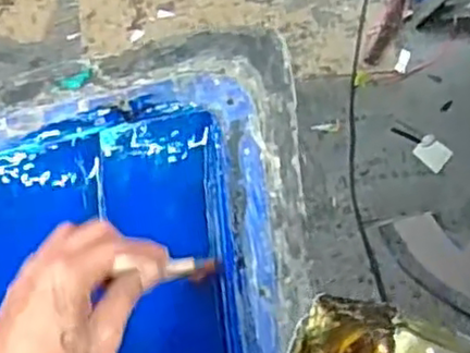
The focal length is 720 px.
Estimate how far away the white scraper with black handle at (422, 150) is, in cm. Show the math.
Edge pixels: (393, 126), (442, 170)
Actual span ≈ 13.7 cm
Span in pixels = √((442 - 393)² + (170 - 126)²) = 66 px
Depth = focal length × actual span / span in pixels = 720 × 13.7 / 66 = 149.5 cm
